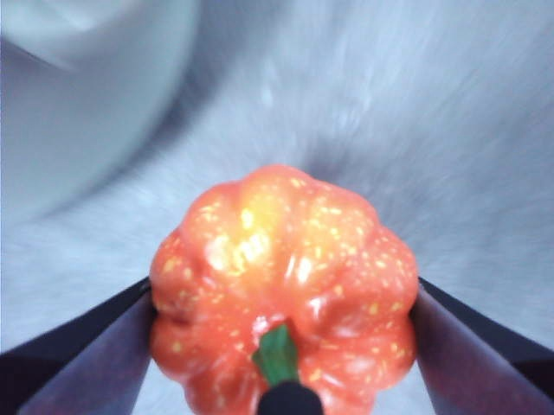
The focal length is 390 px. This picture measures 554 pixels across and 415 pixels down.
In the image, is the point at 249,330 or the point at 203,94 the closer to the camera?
the point at 249,330

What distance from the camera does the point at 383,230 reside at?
11.4 cm

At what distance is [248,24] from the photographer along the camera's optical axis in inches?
8.46

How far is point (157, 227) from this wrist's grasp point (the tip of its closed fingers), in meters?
0.11

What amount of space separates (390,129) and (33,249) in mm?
208

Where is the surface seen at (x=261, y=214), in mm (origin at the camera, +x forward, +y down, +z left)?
(99, 2, 6)

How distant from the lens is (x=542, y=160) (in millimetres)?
203

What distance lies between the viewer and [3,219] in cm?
17.8

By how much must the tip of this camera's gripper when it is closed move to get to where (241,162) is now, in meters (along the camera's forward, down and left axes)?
(0.080, -0.050, 0.023)

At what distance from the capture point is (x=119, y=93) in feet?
0.56

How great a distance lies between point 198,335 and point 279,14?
18.0 cm

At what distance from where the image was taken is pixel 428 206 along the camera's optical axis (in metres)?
0.21

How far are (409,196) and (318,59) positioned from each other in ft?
0.29

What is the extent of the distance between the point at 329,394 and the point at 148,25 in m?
0.16

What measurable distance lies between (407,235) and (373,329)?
115 mm

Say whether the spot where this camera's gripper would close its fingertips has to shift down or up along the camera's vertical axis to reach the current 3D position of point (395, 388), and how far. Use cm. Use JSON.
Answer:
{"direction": "down", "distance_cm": 6.9}

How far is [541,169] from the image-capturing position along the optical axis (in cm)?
20.3

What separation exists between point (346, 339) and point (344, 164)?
125 millimetres

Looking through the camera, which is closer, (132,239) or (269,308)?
(269,308)

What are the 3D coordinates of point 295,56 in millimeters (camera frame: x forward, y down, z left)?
(213, -82, -6)

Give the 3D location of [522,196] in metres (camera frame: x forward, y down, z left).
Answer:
(0.203, -0.005, -0.123)

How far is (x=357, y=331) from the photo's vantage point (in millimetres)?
99

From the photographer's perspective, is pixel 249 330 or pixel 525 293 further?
pixel 525 293

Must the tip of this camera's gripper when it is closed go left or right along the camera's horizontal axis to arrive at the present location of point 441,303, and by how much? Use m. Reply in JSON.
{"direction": "right", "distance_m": 0.044}

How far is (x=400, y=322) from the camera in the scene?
105 millimetres
